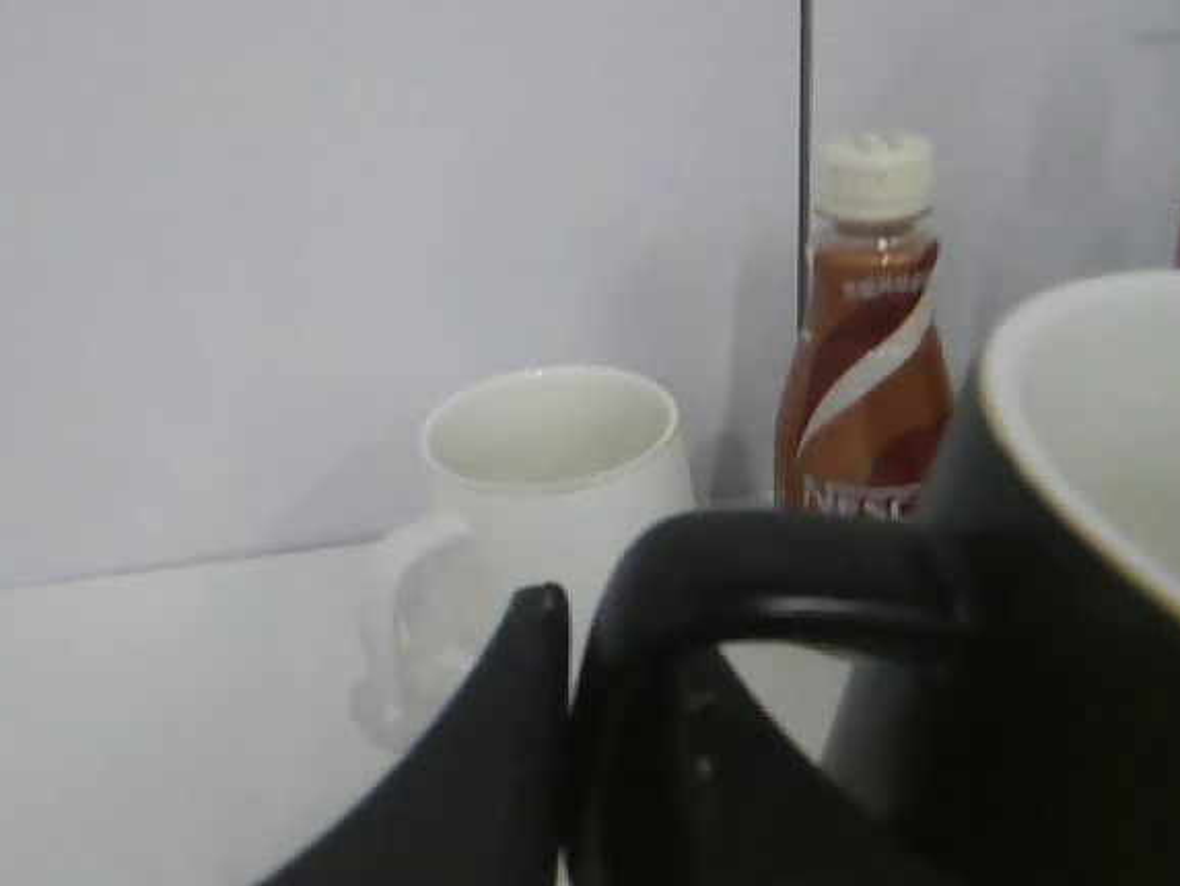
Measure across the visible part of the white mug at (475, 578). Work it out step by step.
Physical span ≈ 14.2 cm
Opposite edges: (368, 729), (623, 372)
Span in pixels = √((623 - 368)² + (729 - 372)²) = 439 px
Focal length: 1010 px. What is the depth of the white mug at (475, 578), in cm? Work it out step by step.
Distance = focal length · physical span / span in pixels = 1010 · 14.2 / 439 = 32.7 cm
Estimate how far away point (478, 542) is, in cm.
29.0
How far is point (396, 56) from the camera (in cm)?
34.8
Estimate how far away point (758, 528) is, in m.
0.093
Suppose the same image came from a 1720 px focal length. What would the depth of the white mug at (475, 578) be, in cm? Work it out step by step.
Distance = focal length · physical span / span in pixels = 1720 · 14.2 / 439 = 55.6 cm
